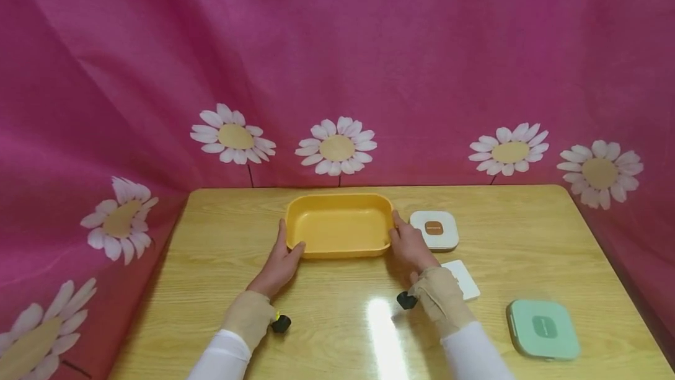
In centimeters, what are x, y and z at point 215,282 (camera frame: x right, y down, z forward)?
(-25.6, 21.6, 66.6)

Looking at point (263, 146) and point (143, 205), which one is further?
point (263, 146)

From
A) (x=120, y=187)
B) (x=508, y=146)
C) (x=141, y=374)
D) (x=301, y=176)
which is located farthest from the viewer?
(x=301, y=176)

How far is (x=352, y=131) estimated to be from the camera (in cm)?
67.3

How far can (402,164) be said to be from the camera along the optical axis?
2.494 ft

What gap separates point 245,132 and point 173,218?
29.5 centimetres

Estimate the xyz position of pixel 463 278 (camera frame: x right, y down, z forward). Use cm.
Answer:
(25.7, 20.1, 62.1)

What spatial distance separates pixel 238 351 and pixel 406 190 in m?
0.55

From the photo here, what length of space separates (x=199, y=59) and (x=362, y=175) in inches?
17.30

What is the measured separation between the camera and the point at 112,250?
1.509ft

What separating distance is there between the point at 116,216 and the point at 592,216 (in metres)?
0.97

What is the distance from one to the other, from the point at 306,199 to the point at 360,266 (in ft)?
0.69

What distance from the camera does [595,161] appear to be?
0.68 metres

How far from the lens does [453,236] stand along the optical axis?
2.262ft

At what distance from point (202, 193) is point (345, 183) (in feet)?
1.22

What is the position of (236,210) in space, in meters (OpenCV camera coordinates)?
(-0.251, 0.057, 0.788)

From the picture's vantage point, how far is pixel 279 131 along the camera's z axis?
0.64 m

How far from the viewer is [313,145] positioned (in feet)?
2.28

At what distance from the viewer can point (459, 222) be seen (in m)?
0.75

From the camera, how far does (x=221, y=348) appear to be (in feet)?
1.50

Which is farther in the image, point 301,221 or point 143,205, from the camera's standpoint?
point 301,221

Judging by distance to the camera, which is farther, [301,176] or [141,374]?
[301,176]

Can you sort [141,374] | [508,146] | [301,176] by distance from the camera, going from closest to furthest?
[141,374] → [508,146] → [301,176]
